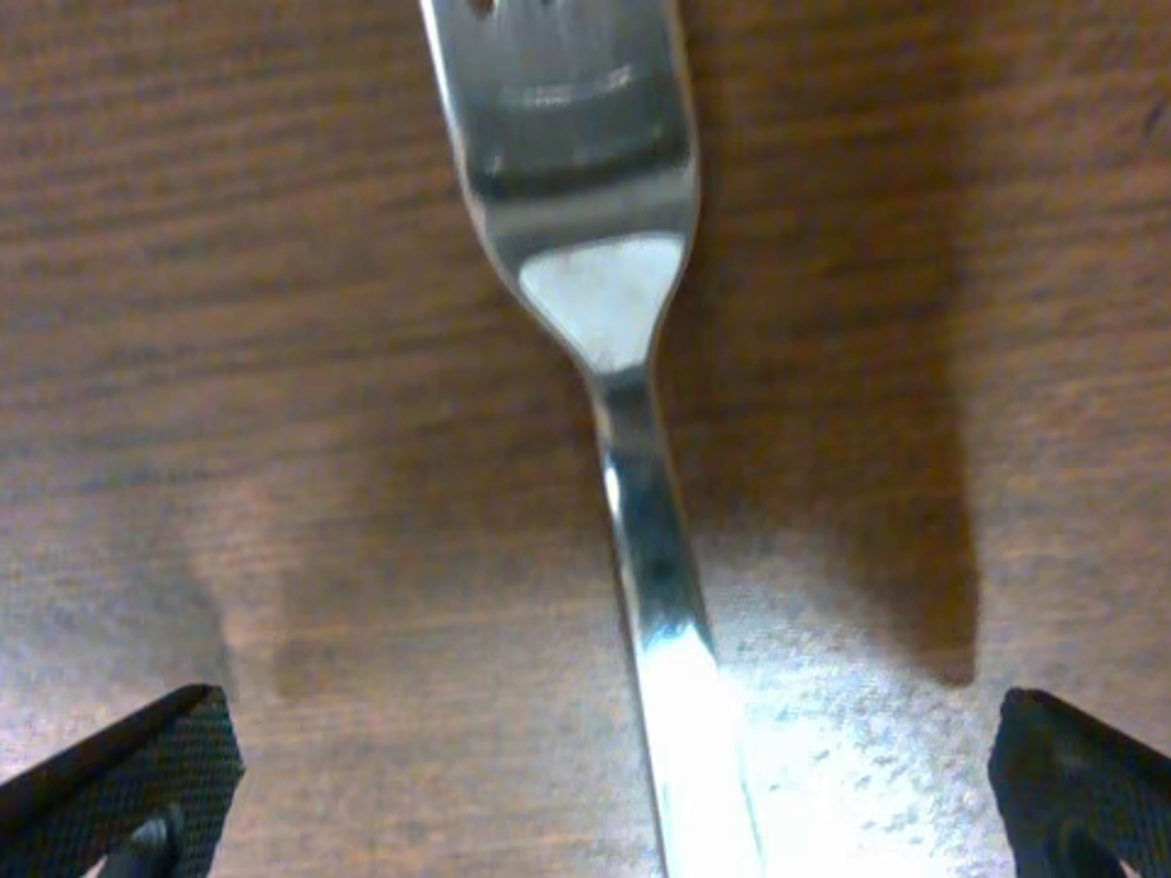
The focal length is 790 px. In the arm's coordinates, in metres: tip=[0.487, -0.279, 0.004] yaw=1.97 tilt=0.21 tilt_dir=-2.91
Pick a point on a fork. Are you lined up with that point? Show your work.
Fork: pixel (620, 428)
Going straight down, the gripper lands at: (601, 688)
Offset right in the picture ≈ 0.002 m
Offset up in the picture ≈ 0.035 m
Picture right, in the arm's axes = (cos(yaw), sin(yaw)) = (cos(1.97), sin(1.97)) = (-0.389, 0.921)
Picture up, in the arm's axes = (-sin(yaw), cos(yaw)) = (-0.921, -0.389)
Move = offset right * picture right + offset up * picture up = 0.002 * (-0.389, 0.921) + 0.035 * (-0.921, -0.389) = (-0.033, -0.012) m
New position = tip + move = (0.487, -0.279) + (-0.033, -0.012) = (0.454, -0.291) m
Distance to move = sqrt((-0.033)^2 + (-0.012)^2) = 0.035 m
Lined up (within 0.02 m)? 0.035 >= 0.02, so no
